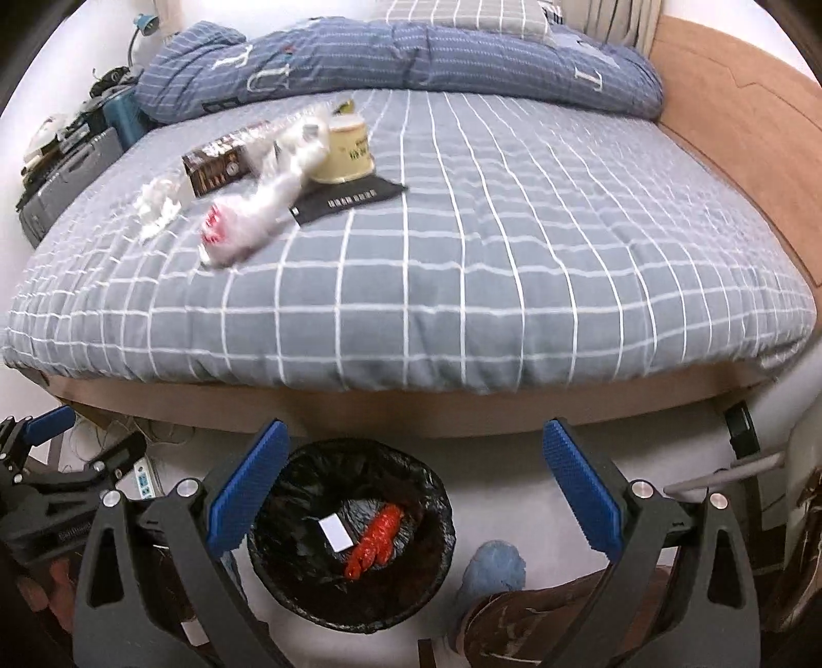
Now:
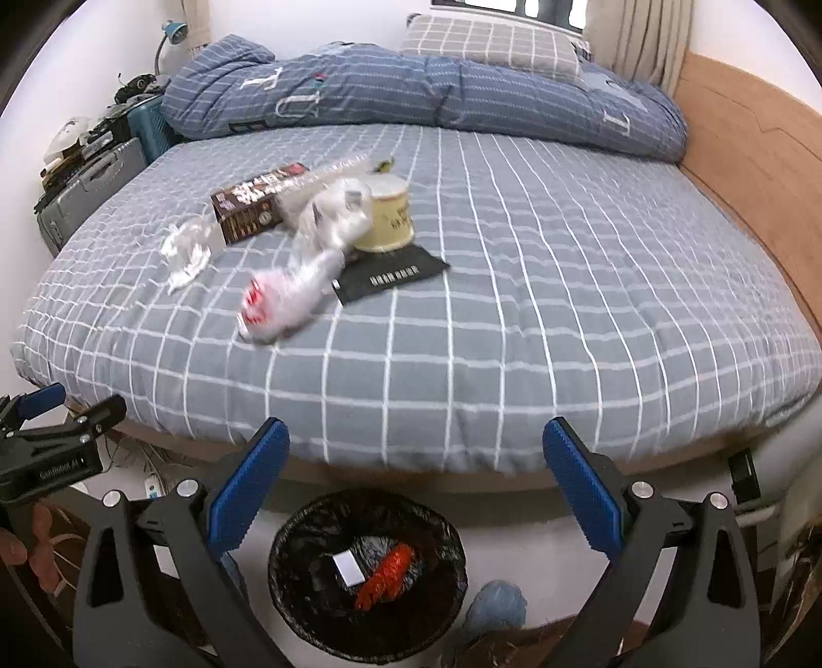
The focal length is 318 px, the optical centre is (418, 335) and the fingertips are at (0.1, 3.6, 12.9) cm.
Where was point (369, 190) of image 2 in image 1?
[326, 124]
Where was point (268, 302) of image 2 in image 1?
[225, 223]
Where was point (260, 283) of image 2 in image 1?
[219, 205]
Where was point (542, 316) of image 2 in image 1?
[504, 226]
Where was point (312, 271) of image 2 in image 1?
[269, 192]
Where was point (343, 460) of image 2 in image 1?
[298, 376]
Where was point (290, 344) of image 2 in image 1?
[247, 264]
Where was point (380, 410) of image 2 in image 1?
[333, 313]
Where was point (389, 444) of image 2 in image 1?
[343, 353]
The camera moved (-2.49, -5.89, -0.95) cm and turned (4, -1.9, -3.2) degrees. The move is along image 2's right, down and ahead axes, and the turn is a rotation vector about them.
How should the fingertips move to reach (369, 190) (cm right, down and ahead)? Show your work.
Match in image 1: (326, 124)
Lens distortion: too large to triangulate
Estimated depth ≈ 29.0 cm
Right of the camera ≈ -5.0 cm
Down from the camera ≈ -14.4 cm
Offset = (right, down, depth) - fingertips = (-5.0, -14.4, 29.0) - (0.1, 3.6, 12.9) = (-5.1, -18.0, 16.1) cm
Would the fingertips close on that exact spot? no
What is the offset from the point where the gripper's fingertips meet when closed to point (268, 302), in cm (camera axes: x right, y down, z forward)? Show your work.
Match in image 1: (225, 223)
Lens distortion: too large to triangulate
Estimated depth ≈ 23.3 cm
Right of the camera ≈ -12.1 cm
Down from the camera ≈ -2.6 cm
Offset = (right, down, depth) - fingertips = (-12.1, -2.6, 23.3) - (0.1, 3.6, 12.9) = (-12.2, -6.2, 10.4) cm
Would the fingertips close on that exact spot? no
